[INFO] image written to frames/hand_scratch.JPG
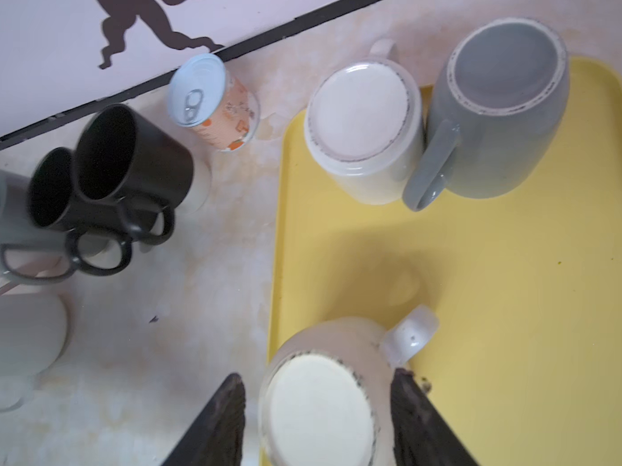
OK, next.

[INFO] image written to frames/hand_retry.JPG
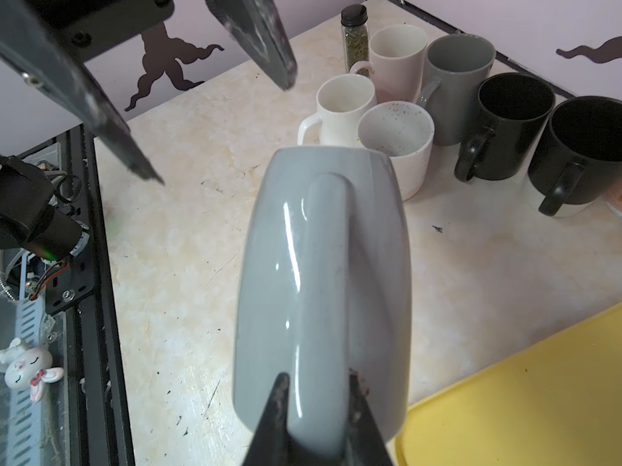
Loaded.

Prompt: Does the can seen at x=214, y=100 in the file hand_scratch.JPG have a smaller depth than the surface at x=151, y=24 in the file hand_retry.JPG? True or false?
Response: false

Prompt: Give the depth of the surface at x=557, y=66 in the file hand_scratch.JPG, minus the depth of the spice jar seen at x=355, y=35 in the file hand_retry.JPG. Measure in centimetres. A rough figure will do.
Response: -34 centimeters

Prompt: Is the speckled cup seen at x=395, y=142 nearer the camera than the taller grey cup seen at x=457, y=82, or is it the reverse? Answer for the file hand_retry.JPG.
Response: the taller grey cup

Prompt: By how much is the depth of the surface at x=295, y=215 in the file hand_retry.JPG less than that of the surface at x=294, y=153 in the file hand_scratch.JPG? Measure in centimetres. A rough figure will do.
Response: 20 centimeters

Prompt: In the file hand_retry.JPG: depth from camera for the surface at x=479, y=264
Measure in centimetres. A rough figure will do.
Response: roughly 35 centimeters

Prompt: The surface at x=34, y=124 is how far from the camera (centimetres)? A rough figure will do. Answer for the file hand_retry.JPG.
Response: roughly 61 centimeters

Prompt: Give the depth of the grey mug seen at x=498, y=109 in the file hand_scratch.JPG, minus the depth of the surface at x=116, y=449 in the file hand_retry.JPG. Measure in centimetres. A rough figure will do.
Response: -19 centimeters

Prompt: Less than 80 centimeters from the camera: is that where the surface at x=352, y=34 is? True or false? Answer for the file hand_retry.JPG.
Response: true

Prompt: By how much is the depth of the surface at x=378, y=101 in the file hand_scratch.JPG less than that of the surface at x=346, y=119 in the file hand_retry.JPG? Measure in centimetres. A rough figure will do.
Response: 19 centimeters

